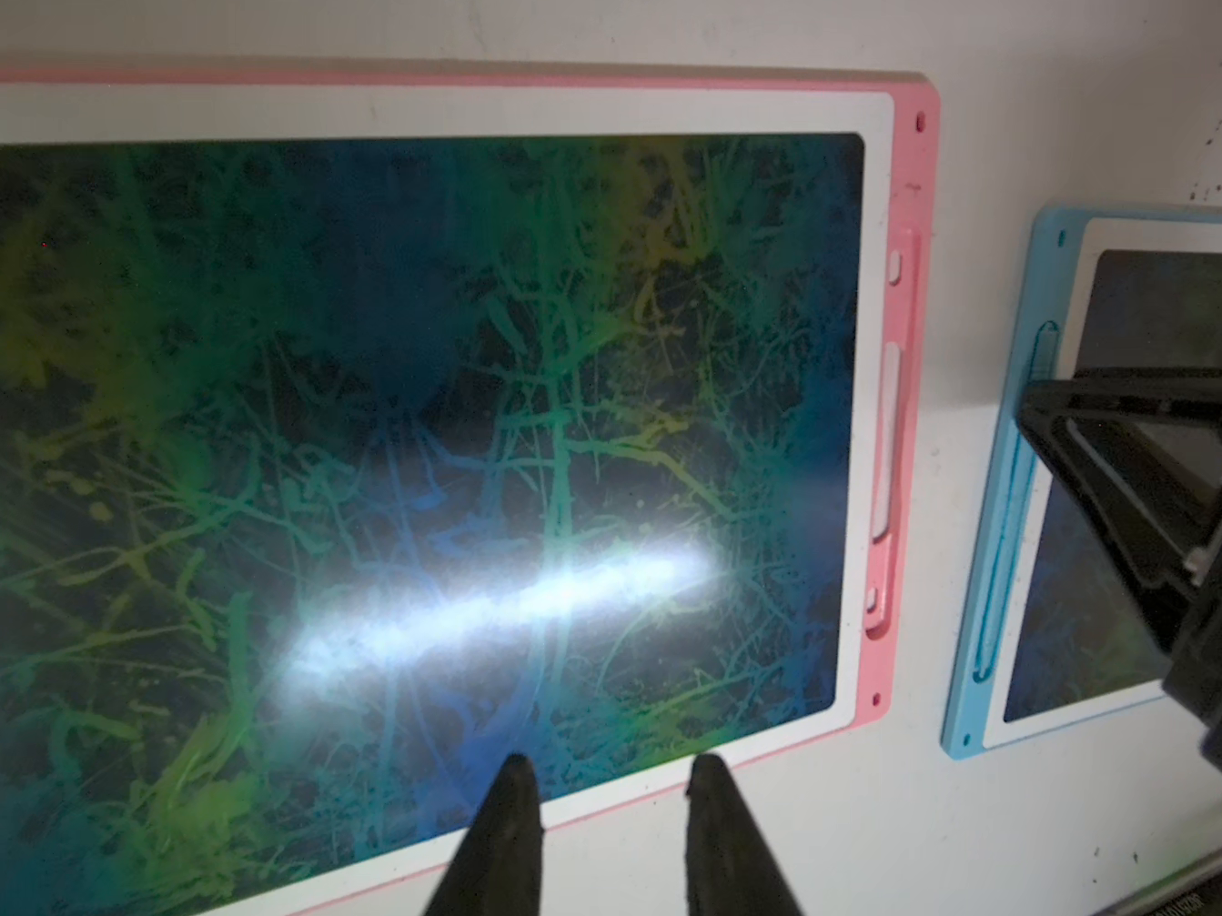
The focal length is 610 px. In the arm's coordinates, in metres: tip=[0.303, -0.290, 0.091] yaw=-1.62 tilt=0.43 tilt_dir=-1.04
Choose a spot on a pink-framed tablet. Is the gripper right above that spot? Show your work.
Pink-framed tablet: pixel (330, 435)
Spot straight below the gripper: (516, 581)
Error right in the image ≈ -0.041 m
Error up in the image ≈ 0.040 m
Image right, in the arm's axes = (cos(yaw), sin(yaw)) = (cos(-1.62), sin(-1.62)) = (-0.049, -0.999)
Image up, in the arm's axes = (-sin(yaw), cos(yaw)) = (0.999, -0.049)
Move = error right · image right + error up · image up = -0.041 · (-0.049, -0.999) + 0.040 · (0.999, -0.049) = (0.042, 0.039) m
Target = tip + move = (0.303, -0.290) + (0.042, 0.039) = (0.345, -0.251) m
Length of the move = √(0.042² + 0.039²) = 0.057 m
Lined up (within 0.02 m)? 0.057 ≥ 0.02, so no
